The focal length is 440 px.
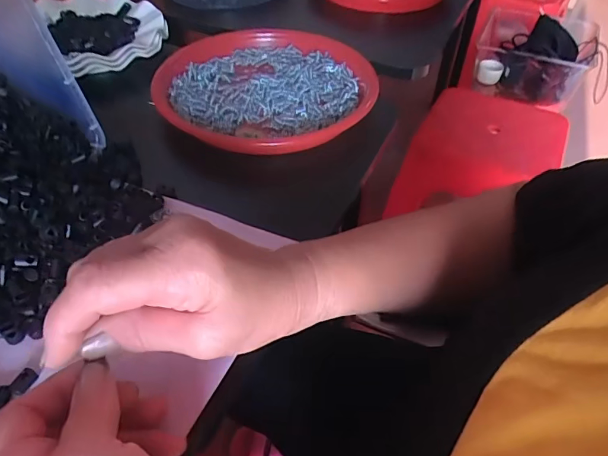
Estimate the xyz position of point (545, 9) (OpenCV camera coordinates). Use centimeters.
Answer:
(81.1, -73.5, 146.5)

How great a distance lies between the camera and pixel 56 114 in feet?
1.291

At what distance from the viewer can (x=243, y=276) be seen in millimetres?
210

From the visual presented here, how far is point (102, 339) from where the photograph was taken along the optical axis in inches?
8.57

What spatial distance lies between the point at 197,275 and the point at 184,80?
1.199 ft

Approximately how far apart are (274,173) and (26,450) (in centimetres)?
31.3

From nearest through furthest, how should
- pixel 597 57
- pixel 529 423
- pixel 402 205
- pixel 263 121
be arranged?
pixel 529 423
pixel 263 121
pixel 402 205
pixel 597 57

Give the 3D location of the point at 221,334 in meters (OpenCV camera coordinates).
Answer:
(-0.039, 0.051, 0.206)

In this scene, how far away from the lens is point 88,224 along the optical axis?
337 mm

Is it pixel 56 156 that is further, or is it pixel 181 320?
pixel 56 156

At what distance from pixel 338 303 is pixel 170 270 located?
110 mm

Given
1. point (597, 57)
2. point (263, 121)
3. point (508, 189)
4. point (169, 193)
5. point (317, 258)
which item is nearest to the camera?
point (317, 258)

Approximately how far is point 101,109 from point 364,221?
1.125 feet

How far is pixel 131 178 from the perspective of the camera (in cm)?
39.8

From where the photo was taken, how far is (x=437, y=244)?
30.1 cm

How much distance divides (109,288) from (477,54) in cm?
134.8

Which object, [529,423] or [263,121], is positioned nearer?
[529,423]

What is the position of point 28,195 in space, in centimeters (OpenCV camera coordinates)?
(-21.6, -2.5, 34.2)

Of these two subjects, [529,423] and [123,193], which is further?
[123,193]

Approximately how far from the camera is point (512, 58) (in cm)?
123.0

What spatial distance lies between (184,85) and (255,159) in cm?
13.9

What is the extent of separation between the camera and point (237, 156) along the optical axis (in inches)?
16.92

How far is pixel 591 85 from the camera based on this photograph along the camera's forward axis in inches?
46.16
